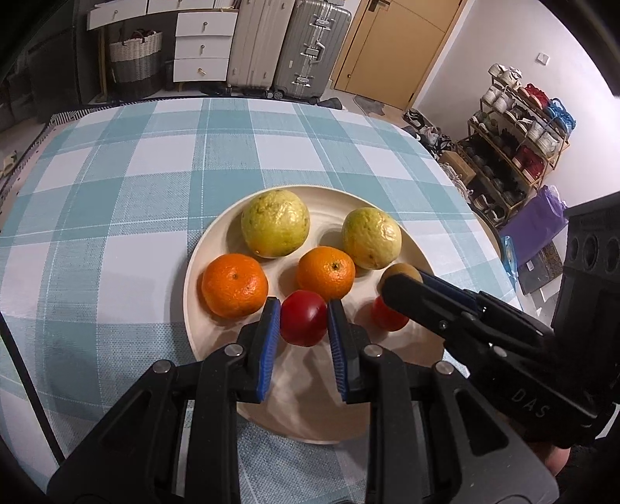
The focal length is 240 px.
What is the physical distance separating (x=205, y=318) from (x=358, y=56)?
239.4 centimetres

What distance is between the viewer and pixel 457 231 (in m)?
0.323

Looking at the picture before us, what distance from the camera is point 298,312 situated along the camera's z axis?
12.6 cm

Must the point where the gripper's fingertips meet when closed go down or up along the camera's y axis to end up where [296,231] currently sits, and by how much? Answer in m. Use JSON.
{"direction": "up", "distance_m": 0.043}

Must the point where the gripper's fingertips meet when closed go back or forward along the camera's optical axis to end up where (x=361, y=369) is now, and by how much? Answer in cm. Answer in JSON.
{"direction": "back", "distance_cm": 5.9}

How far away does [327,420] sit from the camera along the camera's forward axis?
0.433 feet

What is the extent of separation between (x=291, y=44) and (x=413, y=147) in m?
1.315

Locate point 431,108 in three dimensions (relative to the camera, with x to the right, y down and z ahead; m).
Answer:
(1.377, -1.447, 2.011)

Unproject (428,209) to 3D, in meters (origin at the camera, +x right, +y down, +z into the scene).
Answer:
(0.191, -0.050, 0.329)

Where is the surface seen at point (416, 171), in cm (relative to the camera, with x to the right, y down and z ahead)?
(20.7, -13.2, 39.1)

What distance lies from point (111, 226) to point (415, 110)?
279.5cm

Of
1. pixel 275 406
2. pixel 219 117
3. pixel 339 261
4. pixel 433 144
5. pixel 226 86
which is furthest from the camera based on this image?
pixel 433 144

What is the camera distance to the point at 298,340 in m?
0.128

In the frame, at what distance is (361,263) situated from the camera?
0.659ft

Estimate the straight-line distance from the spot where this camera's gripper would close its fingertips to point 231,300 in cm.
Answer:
4.8

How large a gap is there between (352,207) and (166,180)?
205mm

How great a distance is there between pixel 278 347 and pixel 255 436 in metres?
0.073

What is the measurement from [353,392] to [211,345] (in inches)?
4.58

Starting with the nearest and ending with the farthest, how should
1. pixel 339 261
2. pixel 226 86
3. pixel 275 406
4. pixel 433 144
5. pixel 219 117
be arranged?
1. pixel 275 406
2. pixel 339 261
3. pixel 219 117
4. pixel 226 86
5. pixel 433 144

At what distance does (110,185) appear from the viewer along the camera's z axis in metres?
0.201

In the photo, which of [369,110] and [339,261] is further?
[369,110]

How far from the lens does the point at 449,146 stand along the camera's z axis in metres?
1.654

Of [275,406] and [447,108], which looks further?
[447,108]

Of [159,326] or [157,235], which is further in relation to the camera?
[157,235]

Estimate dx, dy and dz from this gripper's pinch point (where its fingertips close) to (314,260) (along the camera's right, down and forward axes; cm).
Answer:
(0.8, -2.2, 4.4)

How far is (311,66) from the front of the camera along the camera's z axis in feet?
4.304

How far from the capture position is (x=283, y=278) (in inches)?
7.73
